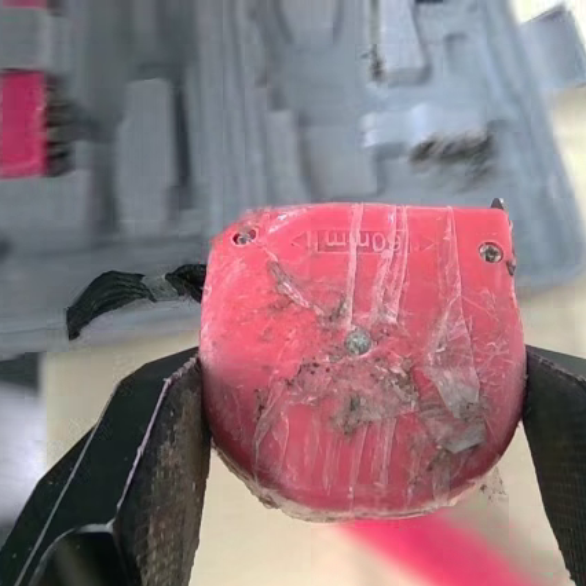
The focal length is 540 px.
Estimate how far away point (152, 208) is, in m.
0.193
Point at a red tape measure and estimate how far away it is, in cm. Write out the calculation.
Pixel: (361, 358)
Opposite edges: (201, 361), (524, 361)
Size in the image = 524 − 201 = 323 px
True size ≈ 5.5 cm
Distance = focal length × true size ÷ size in the image = 540 × 5.5 ÷ 323 = 9.2 cm
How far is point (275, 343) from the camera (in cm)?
8.9
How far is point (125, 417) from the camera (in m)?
0.069
